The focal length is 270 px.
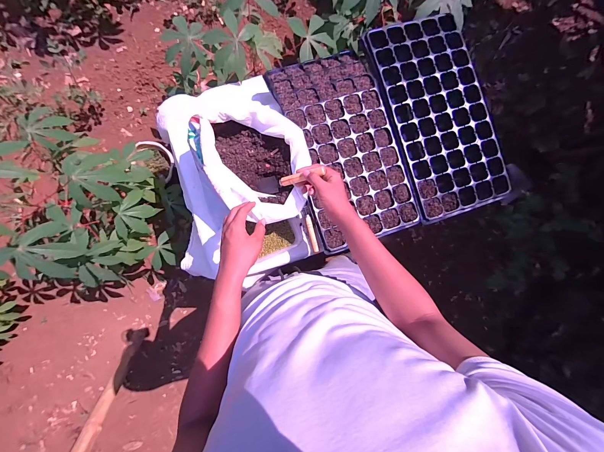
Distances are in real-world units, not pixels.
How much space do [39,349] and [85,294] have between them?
34.2cm

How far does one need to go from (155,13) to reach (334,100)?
1.218 metres

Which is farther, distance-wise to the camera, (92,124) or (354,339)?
(92,124)

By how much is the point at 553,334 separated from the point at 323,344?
178.1cm

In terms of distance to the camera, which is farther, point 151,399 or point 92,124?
point 151,399

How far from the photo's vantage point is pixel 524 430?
191mm

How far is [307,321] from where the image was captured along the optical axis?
1.134ft

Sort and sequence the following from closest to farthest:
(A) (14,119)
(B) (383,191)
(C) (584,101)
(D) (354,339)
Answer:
1. (D) (354,339)
2. (B) (383,191)
3. (A) (14,119)
4. (C) (584,101)

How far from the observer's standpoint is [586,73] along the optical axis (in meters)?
1.609

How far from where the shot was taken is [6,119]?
1.207 m

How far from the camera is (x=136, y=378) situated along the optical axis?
138.4cm

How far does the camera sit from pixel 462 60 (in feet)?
2.396

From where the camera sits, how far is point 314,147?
2.226 ft

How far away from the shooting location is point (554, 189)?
1.071 m

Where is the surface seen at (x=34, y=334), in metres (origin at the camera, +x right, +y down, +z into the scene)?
(-1.243, 0.506, 1.252)

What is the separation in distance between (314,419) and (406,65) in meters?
0.810

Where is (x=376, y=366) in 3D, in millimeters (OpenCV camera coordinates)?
(69, 131, 249)

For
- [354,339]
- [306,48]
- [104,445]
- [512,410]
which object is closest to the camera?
[512,410]

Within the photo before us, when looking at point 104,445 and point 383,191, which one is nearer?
point 383,191

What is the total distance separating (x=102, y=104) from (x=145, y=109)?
0.188 metres

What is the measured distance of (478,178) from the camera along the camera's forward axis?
0.720 metres

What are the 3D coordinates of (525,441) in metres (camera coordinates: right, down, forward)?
(0.154, 0.149, 0.185)

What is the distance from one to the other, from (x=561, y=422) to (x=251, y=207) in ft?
1.521
